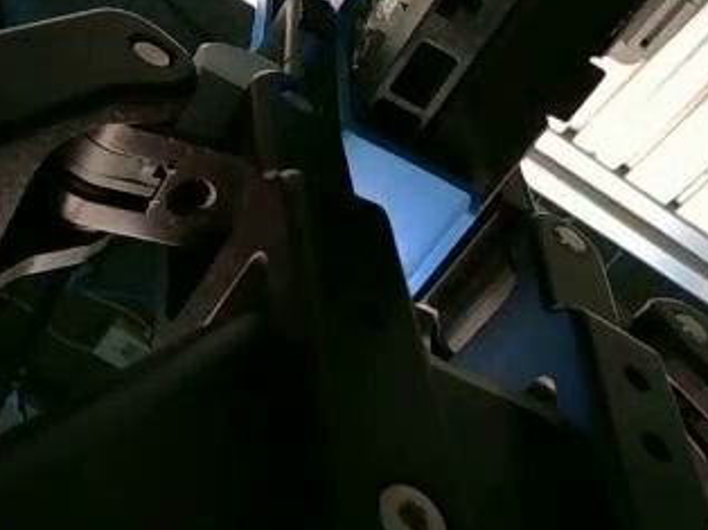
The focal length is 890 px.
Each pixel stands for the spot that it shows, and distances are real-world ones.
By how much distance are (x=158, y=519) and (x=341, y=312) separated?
0.088ft

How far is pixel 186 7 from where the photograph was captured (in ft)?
4.385

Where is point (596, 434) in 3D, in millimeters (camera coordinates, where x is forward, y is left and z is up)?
(95, -24, -17)

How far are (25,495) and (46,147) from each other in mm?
43

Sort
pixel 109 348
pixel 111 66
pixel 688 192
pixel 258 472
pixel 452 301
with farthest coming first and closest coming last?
pixel 109 348 → pixel 688 192 → pixel 452 301 → pixel 111 66 → pixel 258 472

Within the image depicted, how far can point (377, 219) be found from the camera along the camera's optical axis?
9.9 centimetres

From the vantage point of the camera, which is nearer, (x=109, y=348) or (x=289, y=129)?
(x=289, y=129)

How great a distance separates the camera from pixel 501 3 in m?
0.134

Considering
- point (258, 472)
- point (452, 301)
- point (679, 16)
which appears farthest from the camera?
point (679, 16)

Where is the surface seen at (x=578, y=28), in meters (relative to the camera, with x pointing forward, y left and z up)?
(0.134, -0.034, 0.036)

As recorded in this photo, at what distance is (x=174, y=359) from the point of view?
0.080 m

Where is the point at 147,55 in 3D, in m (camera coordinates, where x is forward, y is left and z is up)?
(0.107, 0.025, 0.026)

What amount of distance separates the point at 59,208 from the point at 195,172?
17 millimetres

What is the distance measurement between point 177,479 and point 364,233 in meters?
0.036

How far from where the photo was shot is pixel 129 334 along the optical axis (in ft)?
5.523

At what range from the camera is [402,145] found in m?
0.144

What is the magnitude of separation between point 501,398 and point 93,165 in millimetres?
54

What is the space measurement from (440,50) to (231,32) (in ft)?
4.205

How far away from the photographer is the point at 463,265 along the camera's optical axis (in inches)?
5.59

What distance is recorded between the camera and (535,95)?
14.0 cm

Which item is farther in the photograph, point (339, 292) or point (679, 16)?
point (679, 16)

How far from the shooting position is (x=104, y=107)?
0.320 ft

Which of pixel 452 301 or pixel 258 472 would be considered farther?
pixel 452 301
